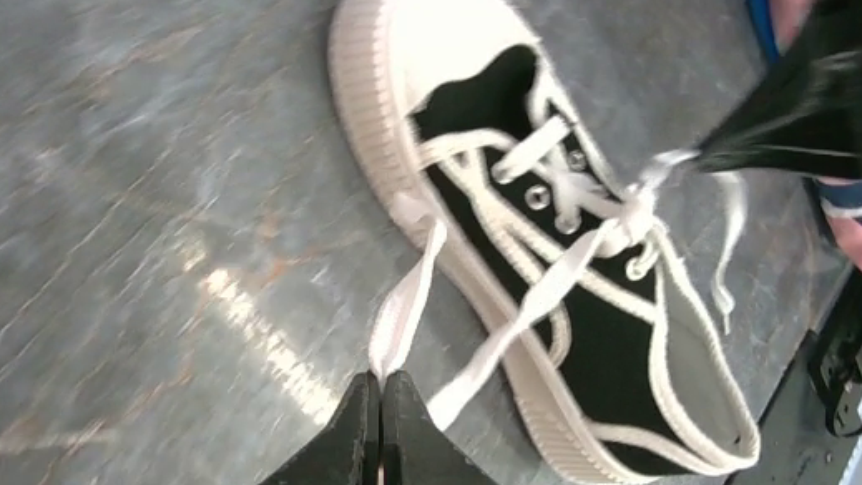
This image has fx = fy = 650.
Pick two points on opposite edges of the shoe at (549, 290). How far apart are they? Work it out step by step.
Actual size: about 20.9 cm
Edges: (509, 4), (576, 479)
Apparent size = sqrt((576 - 509)^2 + (479 - 4)^2) = 480 px
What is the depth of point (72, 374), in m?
0.205
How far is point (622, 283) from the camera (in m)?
0.238
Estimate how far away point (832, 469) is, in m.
0.491
